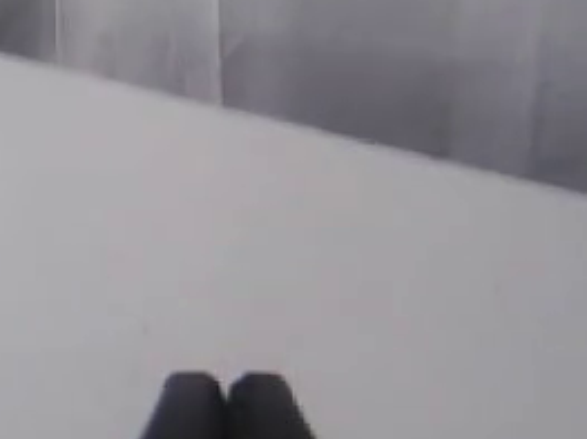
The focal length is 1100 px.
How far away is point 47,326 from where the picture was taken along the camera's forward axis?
56.4 centimetres

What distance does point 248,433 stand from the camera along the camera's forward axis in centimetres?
10.1

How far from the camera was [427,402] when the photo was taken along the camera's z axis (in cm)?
53.7

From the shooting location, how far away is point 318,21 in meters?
0.793

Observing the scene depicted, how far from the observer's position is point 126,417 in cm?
50.7

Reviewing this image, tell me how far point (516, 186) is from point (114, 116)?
11.68 inches

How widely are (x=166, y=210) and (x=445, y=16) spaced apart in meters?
0.237

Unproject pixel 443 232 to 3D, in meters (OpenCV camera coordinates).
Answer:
(0.093, 0.008, 0.695)

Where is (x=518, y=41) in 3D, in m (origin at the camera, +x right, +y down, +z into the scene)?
(0.151, -0.120, 0.748)

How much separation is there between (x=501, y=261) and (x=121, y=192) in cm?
24.1

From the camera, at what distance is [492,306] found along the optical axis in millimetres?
621

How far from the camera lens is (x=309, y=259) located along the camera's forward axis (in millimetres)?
649

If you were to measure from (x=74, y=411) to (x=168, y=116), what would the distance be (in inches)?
14.21

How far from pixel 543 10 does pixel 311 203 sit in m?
0.199

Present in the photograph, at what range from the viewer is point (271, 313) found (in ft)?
1.949

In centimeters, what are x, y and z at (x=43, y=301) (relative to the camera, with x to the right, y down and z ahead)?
(-13.4, 4.4, 58.4)

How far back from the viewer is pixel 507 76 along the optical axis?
76.5 cm

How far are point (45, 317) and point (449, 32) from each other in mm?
354
